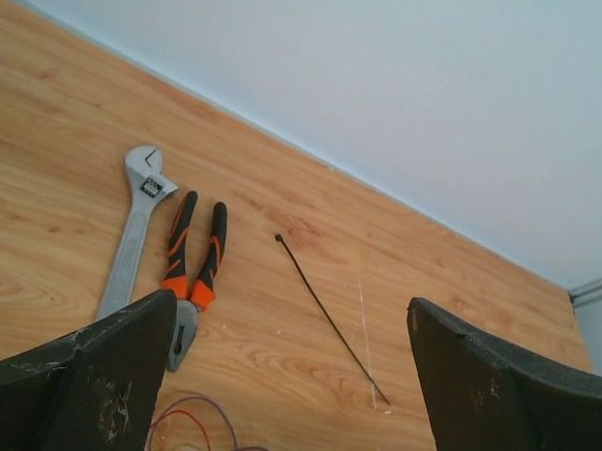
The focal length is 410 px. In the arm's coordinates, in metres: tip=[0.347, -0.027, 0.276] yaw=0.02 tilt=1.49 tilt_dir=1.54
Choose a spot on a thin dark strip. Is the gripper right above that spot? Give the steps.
Thin dark strip: at (279, 238)
Going straight down, the gripper lands at: (144, 426)
Error right in the picture ~ 0.115 m
Error up in the picture ~ 0.237 m
Picture right, in the arm's axes = (cos(yaw), sin(yaw)) = (cos(0.02), sin(0.02)) = (1.000, 0.020)
Picture up, in the arm's axes = (-sin(yaw), cos(yaw)) = (-0.020, 1.000)
Move = error right * picture right + error up * picture up = 0.115 * (1.000, 0.020) + 0.237 * (-0.020, 1.000) = (0.110, 0.239) m
New position = tip + move = (0.347, -0.027) + (0.110, 0.239) = (0.457, 0.212) m
Distance to move = sqrt(0.110**2 + 0.239**2) = 0.263 m
Lined up (within 0.02 m)? 0.263 >= 0.02, so no
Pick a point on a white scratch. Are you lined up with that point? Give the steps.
White scratch: at (358, 279)
Going straight down, the gripper lands at: (144, 426)
Error right in the picture ~ 0.240 m
Error up in the picture ~ 0.217 m
Picture right, in the arm's axes = (cos(yaw), sin(yaw)) = (cos(0.02), sin(0.02)) = (1.000, 0.020)
Picture up, in the arm's axes = (-sin(yaw), cos(yaw)) = (-0.020, 1.000)
Move = error right * picture right + error up * picture up = 0.240 * (1.000, 0.020) + 0.217 * (-0.020, 1.000) = (0.236, 0.222) m
New position = tip + move = (0.347, -0.027) + (0.236, 0.222) = (0.583, 0.195) m
Distance to move = sqrt(0.236**2 + 0.222**2) = 0.324 m
Lined up (within 0.02 m)? 0.324 >= 0.02, so no
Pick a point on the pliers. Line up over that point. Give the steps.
Pliers: at (192, 304)
Going straight down, the gripper lands at: (144, 426)
Error right in the picture ~ 0.018 m
Error up in the picture ~ 0.113 m
Picture right, in the arm's axes = (cos(yaw), sin(yaw)) = (cos(0.02), sin(0.02)) = (1.000, 0.020)
Picture up, in the arm's axes = (-sin(yaw), cos(yaw)) = (-0.020, 1.000)
Move = error right * picture right + error up * picture up = 0.018 * (1.000, 0.020) + 0.113 * (-0.020, 1.000) = (0.016, 0.113) m
New position = tip + move = (0.347, -0.027) + (0.016, 0.113) = (0.363, 0.086) m
Distance to move = sqrt(0.016**2 + 0.113**2) = 0.114 m
Lined up before moving (within 0.02 m)? 0.114 >= 0.02, so no
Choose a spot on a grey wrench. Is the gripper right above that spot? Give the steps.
Grey wrench: at (144, 160)
Going straight down, the gripper lands at: (144, 426)
Error right in the picture ~ -0.065 m
Error up in the picture ~ 0.265 m
Picture right, in the arm's axes = (cos(yaw), sin(yaw)) = (cos(0.02), sin(0.02)) = (1.000, 0.020)
Picture up, in the arm's axes = (-sin(yaw), cos(yaw)) = (-0.020, 1.000)
Move = error right * picture right + error up * picture up = -0.065 * (1.000, 0.020) + 0.265 * (-0.020, 1.000) = (-0.070, 0.264) m
New position = tip + move = (0.347, -0.027) + (-0.070, 0.264) = (0.277, 0.237) m
Distance to move = sqrt((-0.070)**2 + 0.264**2) = 0.273 m
Lined up (within 0.02 m)? 0.273 >= 0.02, so no
